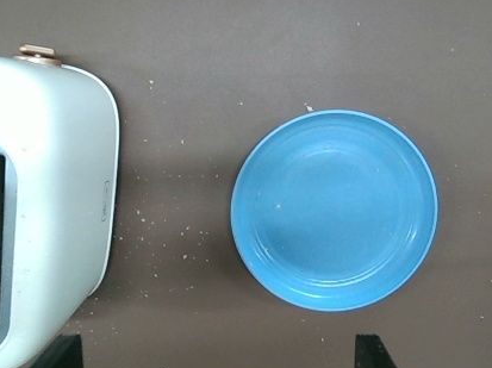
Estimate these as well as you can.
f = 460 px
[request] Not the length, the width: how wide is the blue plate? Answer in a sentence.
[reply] The width of the blue plate is 198 millimeters.
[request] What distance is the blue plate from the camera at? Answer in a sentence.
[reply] By my estimate, the blue plate is 461 millimeters from the camera.
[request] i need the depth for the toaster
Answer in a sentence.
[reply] In this image, the depth of the toaster is roughly 290 millimeters.
